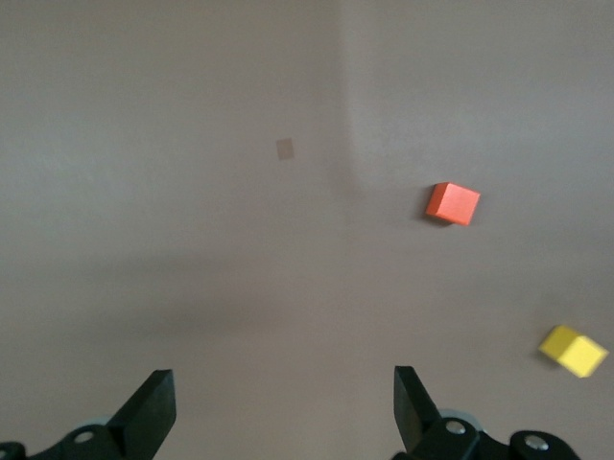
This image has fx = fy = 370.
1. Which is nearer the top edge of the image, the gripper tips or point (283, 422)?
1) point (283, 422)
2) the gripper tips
2
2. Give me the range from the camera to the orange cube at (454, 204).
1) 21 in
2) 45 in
1
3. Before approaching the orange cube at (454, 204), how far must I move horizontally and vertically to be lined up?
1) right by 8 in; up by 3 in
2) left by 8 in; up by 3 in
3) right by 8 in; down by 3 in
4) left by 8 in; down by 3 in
1
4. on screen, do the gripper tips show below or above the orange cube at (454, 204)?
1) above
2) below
2
